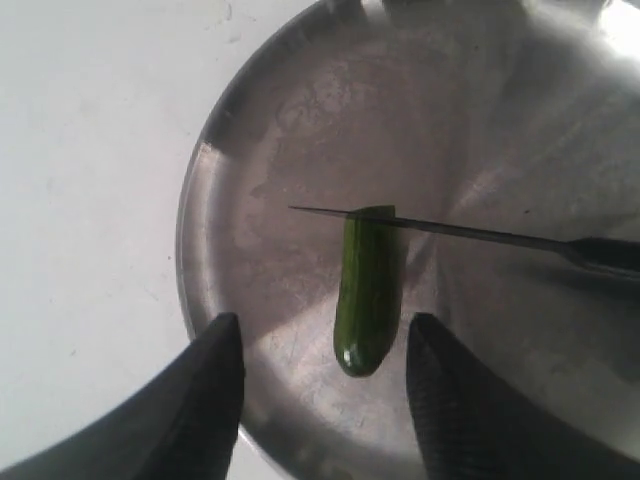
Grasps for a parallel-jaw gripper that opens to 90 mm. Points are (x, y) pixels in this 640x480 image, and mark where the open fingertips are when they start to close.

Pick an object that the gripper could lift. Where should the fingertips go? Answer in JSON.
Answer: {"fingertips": [[322, 282], [427, 292]]}

